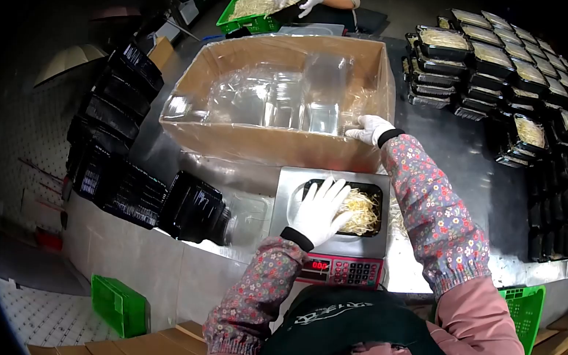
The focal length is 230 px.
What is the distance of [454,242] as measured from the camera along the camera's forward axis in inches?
8.57

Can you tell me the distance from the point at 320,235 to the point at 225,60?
34.39 inches

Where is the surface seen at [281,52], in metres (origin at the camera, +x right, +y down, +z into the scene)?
(-0.027, -0.504, 0.815)

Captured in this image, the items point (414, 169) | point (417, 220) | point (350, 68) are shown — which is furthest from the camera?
point (350, 68)

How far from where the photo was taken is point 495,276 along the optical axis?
1.478ft

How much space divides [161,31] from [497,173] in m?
3.879

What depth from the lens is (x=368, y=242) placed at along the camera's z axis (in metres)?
0.498

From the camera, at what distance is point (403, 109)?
2.500 feet

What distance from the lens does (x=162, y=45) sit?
1172 mm

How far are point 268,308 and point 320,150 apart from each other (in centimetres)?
38.9

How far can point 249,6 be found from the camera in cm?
131.0

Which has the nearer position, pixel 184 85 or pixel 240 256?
pixel 240 256

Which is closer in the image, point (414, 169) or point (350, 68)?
point (414, 169)

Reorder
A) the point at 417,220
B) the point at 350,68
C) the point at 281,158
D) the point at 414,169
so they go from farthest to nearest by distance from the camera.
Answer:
the point at 350,68 > the point at 281,158 > the point at 414,169 > the point at 417,220

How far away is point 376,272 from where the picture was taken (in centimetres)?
51.1

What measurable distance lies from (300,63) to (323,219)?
683mm

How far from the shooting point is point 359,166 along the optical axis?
2.003ft

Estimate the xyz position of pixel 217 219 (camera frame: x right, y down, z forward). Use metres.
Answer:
(-0.216, 0.135, 0.697)

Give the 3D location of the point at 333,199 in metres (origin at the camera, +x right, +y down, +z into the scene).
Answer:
(0.105, 0.047, 0.468)

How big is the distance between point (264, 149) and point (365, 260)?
0.404 m

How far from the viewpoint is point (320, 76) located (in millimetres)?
725

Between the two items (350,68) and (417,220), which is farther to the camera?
(350,68)

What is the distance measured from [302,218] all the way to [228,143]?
0.353 metres
